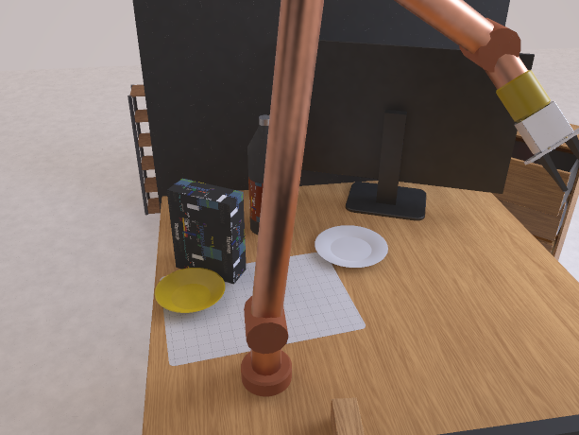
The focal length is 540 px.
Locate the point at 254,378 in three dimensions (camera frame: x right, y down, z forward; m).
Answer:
(-0.062, 0.284, 0.973)

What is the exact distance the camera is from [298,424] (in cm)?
93.7

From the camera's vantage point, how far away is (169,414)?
37.43 inches

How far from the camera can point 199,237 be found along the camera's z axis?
47.87 inches

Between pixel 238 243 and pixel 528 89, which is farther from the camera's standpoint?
pixel 238 243

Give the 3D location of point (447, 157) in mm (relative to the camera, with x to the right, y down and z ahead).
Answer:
(421, -160, 1445)

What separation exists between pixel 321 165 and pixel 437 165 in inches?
12.63

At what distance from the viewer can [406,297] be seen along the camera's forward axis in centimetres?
121.3

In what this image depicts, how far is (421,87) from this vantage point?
4.477ft

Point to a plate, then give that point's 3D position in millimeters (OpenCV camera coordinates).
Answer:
[190, 289], at (-222, 161, 1223)

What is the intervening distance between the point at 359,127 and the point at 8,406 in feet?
4.918

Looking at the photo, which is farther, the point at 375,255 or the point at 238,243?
the point at 375,255

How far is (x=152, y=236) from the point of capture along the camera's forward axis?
2732 millimetres

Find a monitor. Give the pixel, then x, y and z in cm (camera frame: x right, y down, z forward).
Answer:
(406,124), at (30.9, -24.6, 142.5)

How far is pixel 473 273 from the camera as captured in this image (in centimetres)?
128.6

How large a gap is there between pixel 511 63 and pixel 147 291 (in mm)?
1893

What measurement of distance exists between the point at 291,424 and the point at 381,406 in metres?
0.162

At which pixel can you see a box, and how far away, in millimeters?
(208, 228), 1191 millimeters

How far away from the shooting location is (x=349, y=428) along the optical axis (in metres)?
0.875
